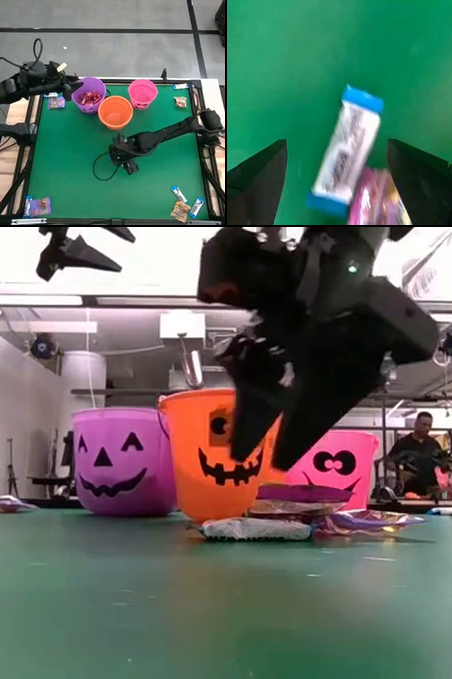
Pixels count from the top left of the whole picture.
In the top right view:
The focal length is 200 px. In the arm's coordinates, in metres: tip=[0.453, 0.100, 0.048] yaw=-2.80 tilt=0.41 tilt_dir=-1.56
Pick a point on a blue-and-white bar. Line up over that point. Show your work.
Blue-and-white bar: pixel (345, 148)
Going straight down, the gripper lands at: (326, 139)
Gap right in the image ≈ 0.013 m
Gap up in the image ≈ -0.006 m
Image right, in the arm's axes = (cos(yaw), sin(yaw)) = (cos(-2.80), sin(-2.80)) = (-0.942, -0.335)
Image up, in the arm's axes = (-sin(yaw), cos(yaw)) = (0.335, -0.942)
Move = gap right × image right + gap up × image up = 0.013 × (-0.942, -0.335) + (-0.006) × (0.335, -0.942) = (-0.014, 0.001) m
Target = tip + move = (0.453, 0.100) + (-0.014, 0.001) = (0.439, 0.101) m
Distance to move = √((-0.014)² + 0.001²) = 0.014 m
Lined up before moving (within 0.02 m)? 0.014 < 0.02, so yes
